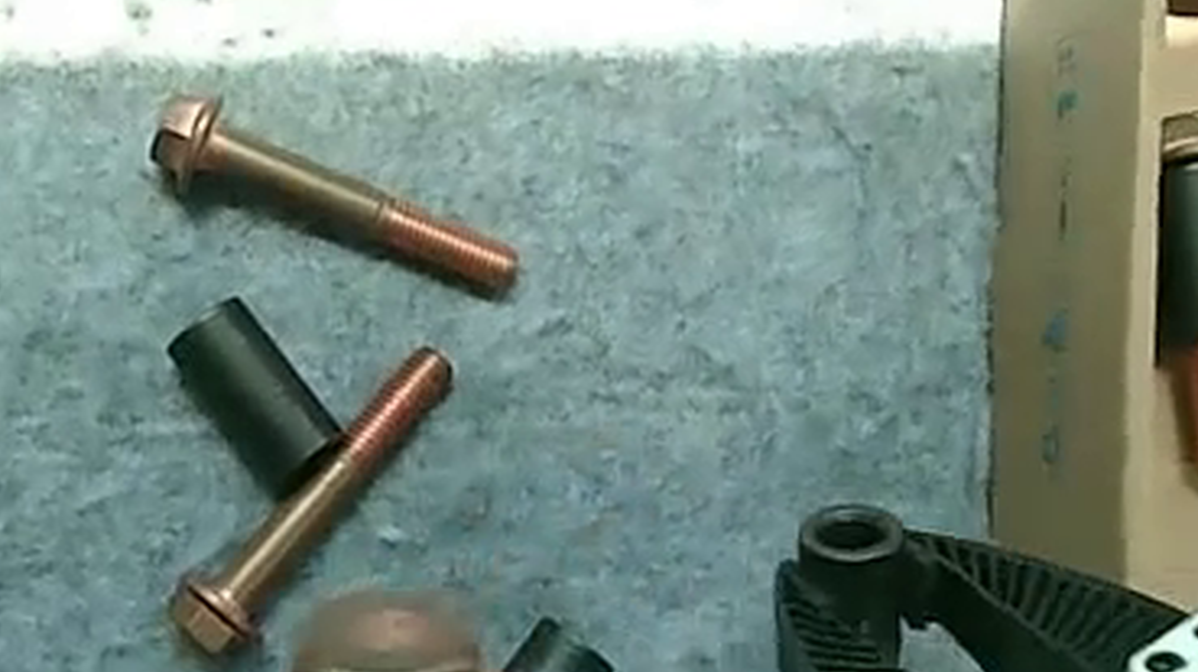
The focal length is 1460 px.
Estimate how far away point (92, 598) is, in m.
0.29
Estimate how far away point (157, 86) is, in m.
0.29
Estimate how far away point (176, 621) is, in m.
0.29
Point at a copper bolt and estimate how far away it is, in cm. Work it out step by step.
Position in the image: (193, 141)
Edges: (156, 131), (513, 250)
Size in the image = √((513 - 156)² + (250 - 131)²) = 376 px
True size ≈ 7.4 cm
Depth = focal length · true size / size in the image = 1460 · 7.4 / 376 = 28.7 cm
